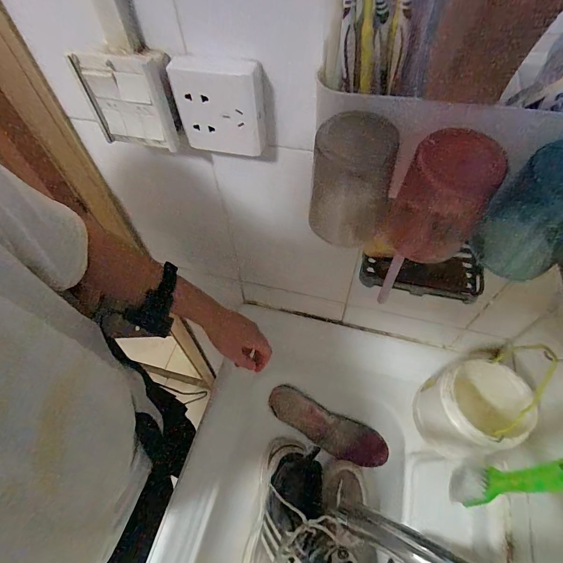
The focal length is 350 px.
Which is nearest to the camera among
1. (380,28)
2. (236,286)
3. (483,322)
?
(380,28)

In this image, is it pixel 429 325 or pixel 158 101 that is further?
pixel 429 325

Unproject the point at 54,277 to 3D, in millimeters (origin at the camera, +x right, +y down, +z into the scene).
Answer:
(-242, -4, 368)

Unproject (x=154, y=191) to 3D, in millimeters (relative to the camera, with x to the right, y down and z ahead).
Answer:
(-183, -129, 496)

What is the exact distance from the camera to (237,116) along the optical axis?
33.7 centimetres

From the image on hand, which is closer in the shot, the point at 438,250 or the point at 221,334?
the point at 438,250

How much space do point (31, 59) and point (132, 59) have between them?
0.15 metres

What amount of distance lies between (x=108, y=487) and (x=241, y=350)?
0.24m

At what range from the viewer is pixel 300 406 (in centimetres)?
66.7

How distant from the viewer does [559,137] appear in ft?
0.72

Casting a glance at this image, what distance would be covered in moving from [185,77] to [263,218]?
0.685 ft

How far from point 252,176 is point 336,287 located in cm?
24.7

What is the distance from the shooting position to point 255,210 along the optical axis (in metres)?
0.48

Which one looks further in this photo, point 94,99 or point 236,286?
point 236,286

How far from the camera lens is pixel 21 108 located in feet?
1.36

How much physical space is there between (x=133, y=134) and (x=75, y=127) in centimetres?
11.6

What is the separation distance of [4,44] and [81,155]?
5.19 inches

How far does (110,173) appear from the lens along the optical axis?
19.01 inches

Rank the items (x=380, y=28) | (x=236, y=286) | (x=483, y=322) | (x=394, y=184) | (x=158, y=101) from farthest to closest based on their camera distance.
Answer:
(x=236, y=286)
(x=483, y=322)
(x=158, y=101)
(x=394, y=184)
(x=380, y=28)

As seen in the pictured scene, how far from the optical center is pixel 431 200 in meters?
0.30

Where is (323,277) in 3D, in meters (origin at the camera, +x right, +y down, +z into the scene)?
(0.070, -0.007, 0.574)

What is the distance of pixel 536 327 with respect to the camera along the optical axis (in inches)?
20.41

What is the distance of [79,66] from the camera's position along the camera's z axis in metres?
0.32
